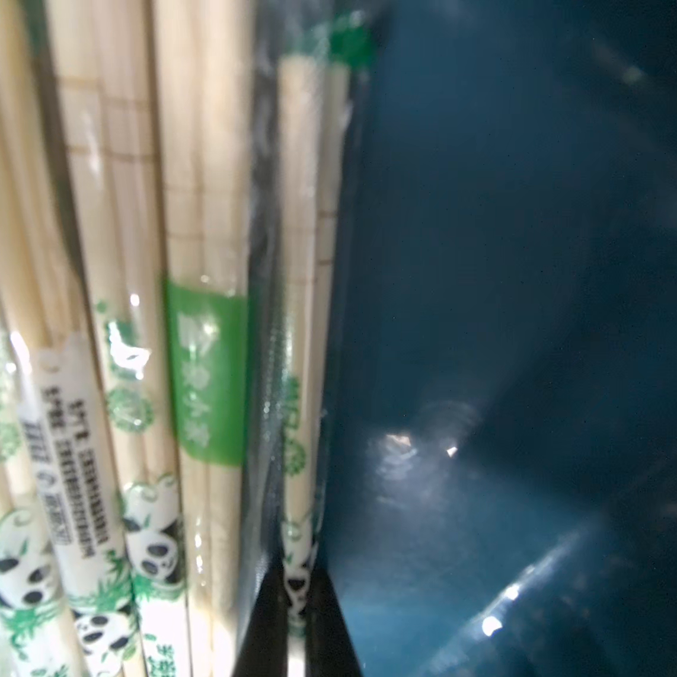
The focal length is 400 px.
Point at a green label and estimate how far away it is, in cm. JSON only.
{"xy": [205, 317], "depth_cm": 5.5}
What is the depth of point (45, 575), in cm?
7.4
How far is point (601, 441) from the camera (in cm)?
6.5
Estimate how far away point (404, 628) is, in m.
0.09
